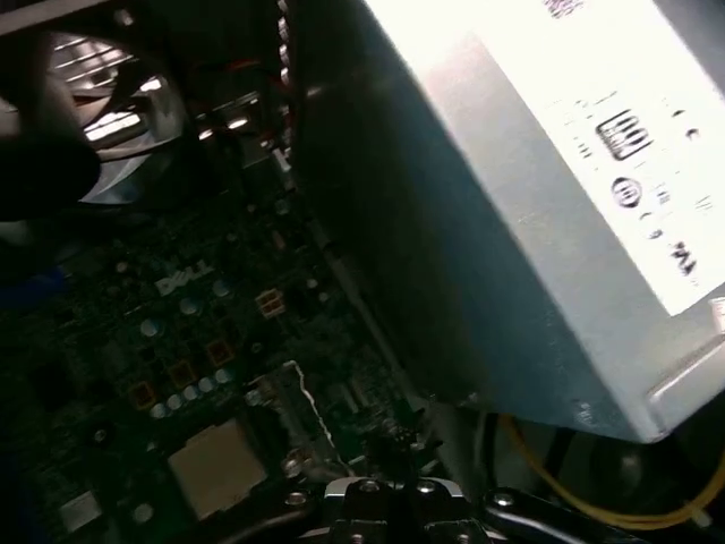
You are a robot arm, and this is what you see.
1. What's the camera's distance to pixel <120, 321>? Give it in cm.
20.5 centimeters
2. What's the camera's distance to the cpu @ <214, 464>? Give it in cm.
19.3 centimeters
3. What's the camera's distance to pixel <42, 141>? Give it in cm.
10.8 centimeters
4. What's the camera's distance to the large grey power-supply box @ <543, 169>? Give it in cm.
8.9 centimeters
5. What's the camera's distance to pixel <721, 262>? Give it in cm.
9.0 centimeters
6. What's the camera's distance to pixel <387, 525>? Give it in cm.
8.9 centimeters
